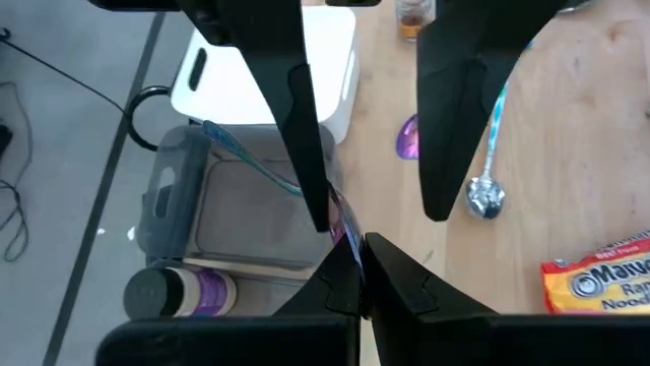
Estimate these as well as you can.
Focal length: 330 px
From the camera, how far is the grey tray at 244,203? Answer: 400 millimetres
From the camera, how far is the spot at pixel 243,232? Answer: 390 millimetres
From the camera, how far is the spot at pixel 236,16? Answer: 78 millimetres
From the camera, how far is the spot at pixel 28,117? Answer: 1872 millimetres
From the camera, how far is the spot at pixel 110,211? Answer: 1525 millimetres
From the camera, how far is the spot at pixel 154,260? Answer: 334 millimetres
